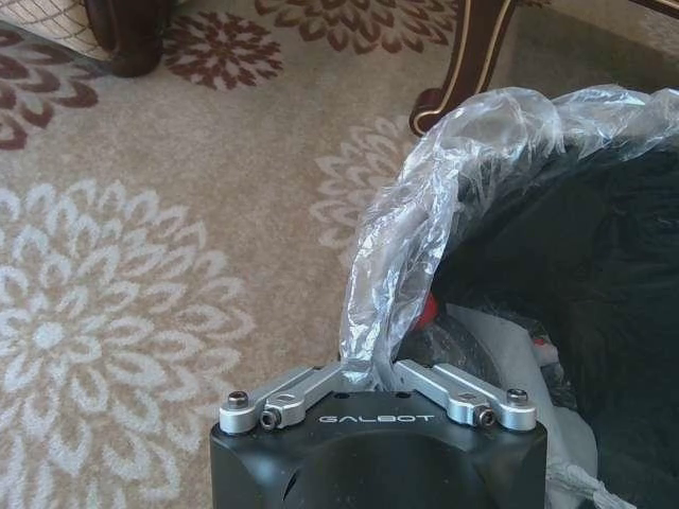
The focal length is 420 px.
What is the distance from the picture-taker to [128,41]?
24.25 inches

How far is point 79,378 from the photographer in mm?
464

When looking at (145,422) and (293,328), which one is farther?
(293,328)

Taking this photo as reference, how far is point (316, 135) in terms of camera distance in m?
0.71

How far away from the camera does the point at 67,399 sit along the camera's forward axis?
1.483ft

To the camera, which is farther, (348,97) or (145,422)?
(348,97)

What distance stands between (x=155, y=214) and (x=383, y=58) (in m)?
0.56

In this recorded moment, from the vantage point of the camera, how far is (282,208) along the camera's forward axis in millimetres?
628

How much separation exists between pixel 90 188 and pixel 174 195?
0.11 m

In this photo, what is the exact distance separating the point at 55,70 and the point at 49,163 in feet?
0.63

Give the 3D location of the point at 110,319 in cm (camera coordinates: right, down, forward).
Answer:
(-27.9, 7.2, 50.1)

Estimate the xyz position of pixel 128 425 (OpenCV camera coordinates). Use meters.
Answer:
(-0.232, 0.181, 0.452)

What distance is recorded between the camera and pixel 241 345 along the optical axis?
1.700 feet

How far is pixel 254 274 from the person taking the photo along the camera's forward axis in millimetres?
567

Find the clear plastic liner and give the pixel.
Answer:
(424, 212)

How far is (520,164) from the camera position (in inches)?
6.77

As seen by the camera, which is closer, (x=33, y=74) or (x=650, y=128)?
(x=650, y=128)

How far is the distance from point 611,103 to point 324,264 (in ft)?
1.46
